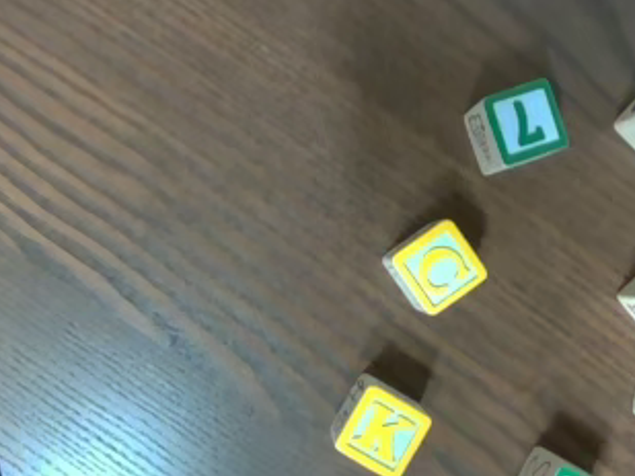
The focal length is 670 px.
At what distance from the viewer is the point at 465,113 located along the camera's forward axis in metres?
0.303

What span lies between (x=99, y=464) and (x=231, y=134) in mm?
157

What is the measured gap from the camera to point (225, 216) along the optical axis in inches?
11.68

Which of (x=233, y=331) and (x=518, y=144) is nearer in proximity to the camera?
(x=518, y=144)

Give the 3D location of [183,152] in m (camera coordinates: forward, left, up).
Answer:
(0.297, 0.059, 0.038)

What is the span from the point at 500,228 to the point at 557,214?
0.091ft

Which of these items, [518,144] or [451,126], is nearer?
[518,144]

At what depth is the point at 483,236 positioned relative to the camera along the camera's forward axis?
0.302 meters

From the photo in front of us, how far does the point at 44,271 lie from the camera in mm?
292

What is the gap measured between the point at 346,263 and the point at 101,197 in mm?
112

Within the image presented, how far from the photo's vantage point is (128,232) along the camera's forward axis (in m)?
0.294

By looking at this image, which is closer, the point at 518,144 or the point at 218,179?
the point at 518,144

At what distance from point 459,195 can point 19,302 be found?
200 mm

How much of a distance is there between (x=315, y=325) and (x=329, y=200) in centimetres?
5.6

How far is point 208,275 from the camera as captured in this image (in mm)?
295

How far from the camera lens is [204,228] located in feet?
0.971

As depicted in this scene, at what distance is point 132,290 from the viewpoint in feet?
0.963

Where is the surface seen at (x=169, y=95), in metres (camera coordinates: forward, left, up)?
(0.297, 0.066, 0.063)

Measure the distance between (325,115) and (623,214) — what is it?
0.144 m

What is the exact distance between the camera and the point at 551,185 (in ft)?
0.998

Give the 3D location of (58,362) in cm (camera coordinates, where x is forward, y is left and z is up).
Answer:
(29.1, 11.3, -5.5)
